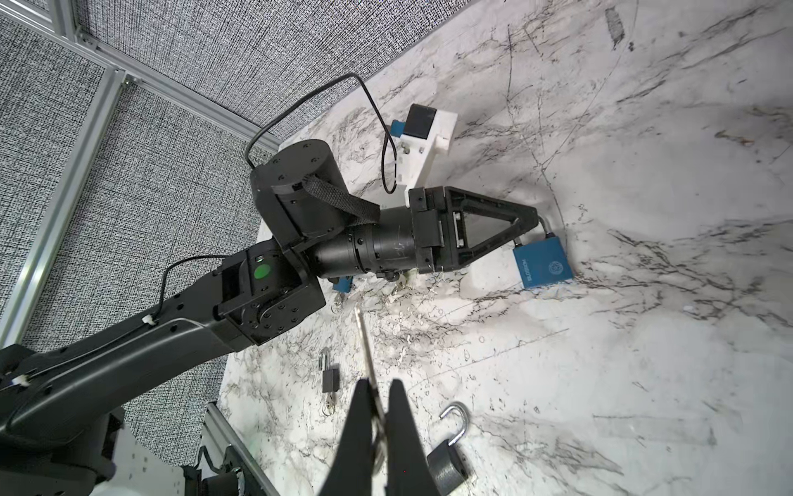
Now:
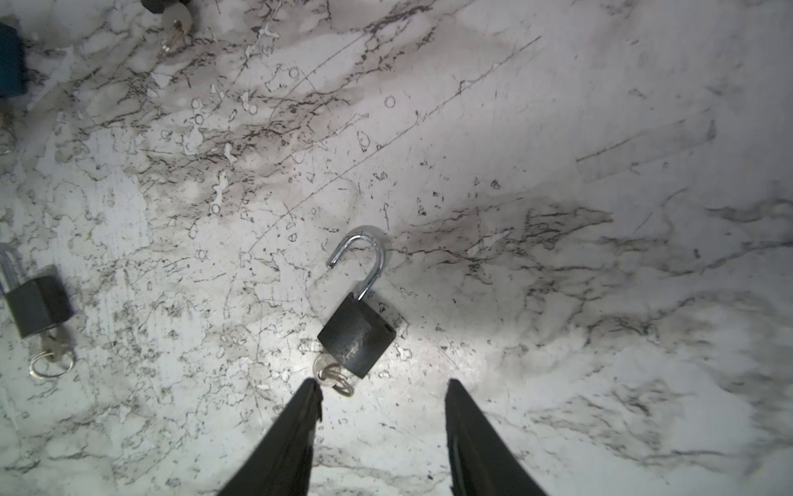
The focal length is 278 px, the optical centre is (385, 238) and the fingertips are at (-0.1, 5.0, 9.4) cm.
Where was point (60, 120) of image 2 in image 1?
[356, 305]
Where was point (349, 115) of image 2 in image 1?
[461, 339]
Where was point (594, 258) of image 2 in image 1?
out of view
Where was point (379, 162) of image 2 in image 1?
[472, 369]
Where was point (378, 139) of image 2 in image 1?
[473, 357]
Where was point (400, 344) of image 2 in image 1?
[471, 489]
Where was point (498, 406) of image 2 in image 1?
out of view
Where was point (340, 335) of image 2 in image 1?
[436, 462]
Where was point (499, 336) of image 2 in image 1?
out of view
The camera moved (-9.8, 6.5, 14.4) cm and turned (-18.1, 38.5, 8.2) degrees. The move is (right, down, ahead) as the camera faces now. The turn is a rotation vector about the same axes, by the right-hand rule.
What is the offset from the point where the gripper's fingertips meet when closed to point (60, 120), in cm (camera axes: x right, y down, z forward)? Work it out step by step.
In image 1: (356, 305)
Lens distortion: small, but non-square pixels can throw off triangulation
Estimated depth ≈ 16.7 cm
Right of the camera ≈ -19.6 cm
Down from the camera ≈ -6.7 cm
From the fingertips = (right, down, depth) - fingertips = (-19.6, -6.7, 16.7) - (-0.1, 5.0, 9.4) = (-19.5, -11.7, 7.3) cm
Between the fingers? no
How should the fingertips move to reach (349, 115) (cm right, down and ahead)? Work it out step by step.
In image 1: (461, 339)
Lens distortion: small, but non-square pixels can throw off triangulation
Estimated depth ≈ 14.4 cm
Right of the camera ≈ -1.9 cm
Down from the camera ≈ -6.0 cm
From the fingertips = (right, down, depth) - fingertips = (-1.9, -6.0, 14.4) - (-0.1, 5.0, 9.4) = (-1.8, -11.0, 5.0) cm
Between the fingers? no
